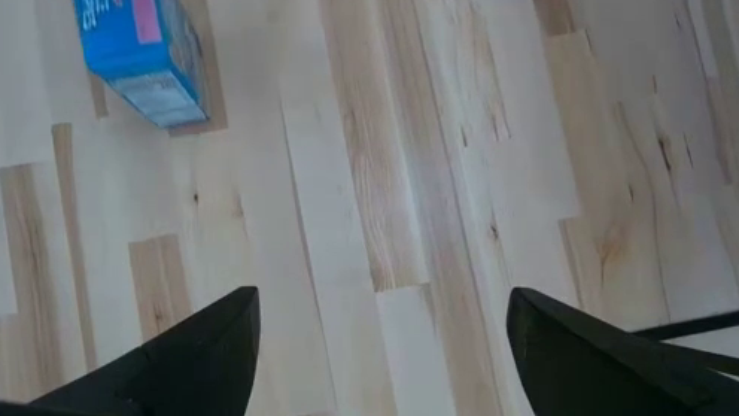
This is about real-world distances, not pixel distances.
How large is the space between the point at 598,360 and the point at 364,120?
32.7 centimetres

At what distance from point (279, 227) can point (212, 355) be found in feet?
0.976

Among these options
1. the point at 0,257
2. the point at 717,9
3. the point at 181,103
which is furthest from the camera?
the point at 0,257

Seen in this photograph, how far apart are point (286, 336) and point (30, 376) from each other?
0.629ft

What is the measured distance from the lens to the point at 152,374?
0.062 m

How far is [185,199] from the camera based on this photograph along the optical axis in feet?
1.188

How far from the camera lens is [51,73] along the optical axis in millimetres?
362

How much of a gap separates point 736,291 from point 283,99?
15.62 inches

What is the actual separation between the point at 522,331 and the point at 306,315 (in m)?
0.279

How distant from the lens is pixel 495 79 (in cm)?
40.2

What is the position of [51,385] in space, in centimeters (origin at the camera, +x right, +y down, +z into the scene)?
(-23.6, 13.1, 33.3)

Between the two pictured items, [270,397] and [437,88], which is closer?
[270,397]

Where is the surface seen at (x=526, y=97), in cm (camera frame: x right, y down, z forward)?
(12.7, -8.9, 40.2)

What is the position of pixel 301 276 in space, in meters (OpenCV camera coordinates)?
(-0.052, 0.053, 0.364)

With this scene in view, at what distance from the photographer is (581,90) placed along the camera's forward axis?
40.9cm

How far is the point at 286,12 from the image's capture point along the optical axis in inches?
15.36

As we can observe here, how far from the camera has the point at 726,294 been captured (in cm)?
40.0

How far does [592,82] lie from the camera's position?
0.410 meters

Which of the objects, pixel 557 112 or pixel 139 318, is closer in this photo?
pixel 139 318

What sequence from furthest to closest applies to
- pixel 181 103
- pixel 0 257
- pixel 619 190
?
pixel 619 190 > pixel 0 257 > pixel 181 103

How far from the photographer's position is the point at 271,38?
38.6cm

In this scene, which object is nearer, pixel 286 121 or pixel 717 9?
pixel 717 9

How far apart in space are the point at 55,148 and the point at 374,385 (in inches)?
12.01
